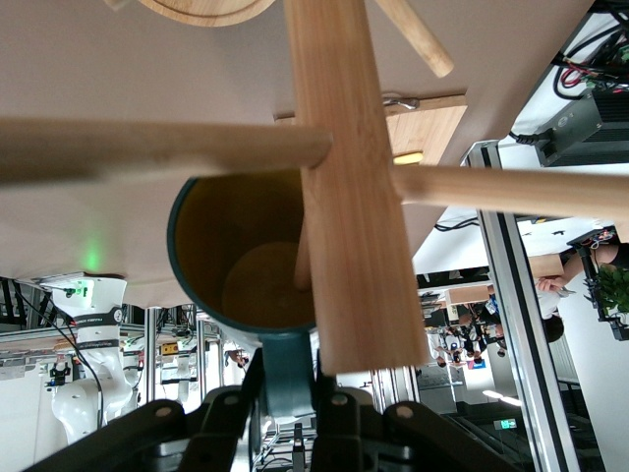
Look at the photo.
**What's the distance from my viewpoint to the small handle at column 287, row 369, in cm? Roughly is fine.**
13 cm

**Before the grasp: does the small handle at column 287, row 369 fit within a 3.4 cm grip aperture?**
yes

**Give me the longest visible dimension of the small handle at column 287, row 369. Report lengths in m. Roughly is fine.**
0.03 m

